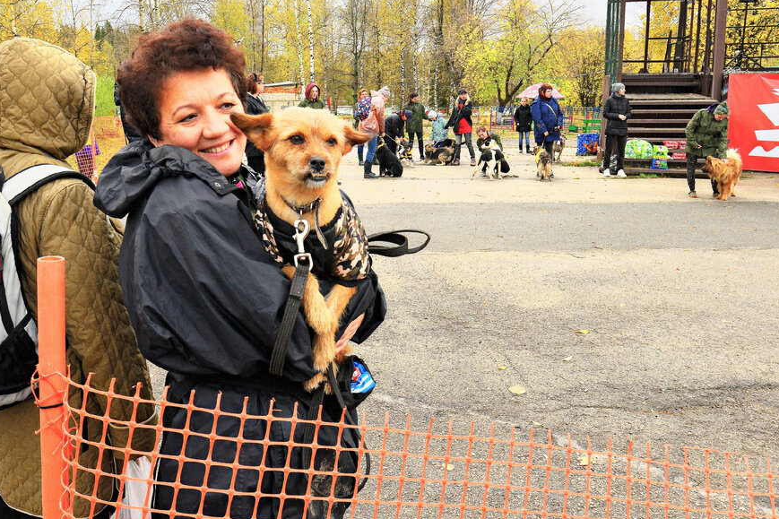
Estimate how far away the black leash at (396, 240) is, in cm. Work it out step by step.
Edge pixels: (368, 246), (430, 240)
Actual size: about 20.4 cm
Size in pixels = sqrt((430 - 368)^2 + (246 - 240)^2) = 62 px
Focal length: about 610 px
Depth = focal length * actual size / size in pixels = 610 * 20.4 / 62 = 200.7 cm
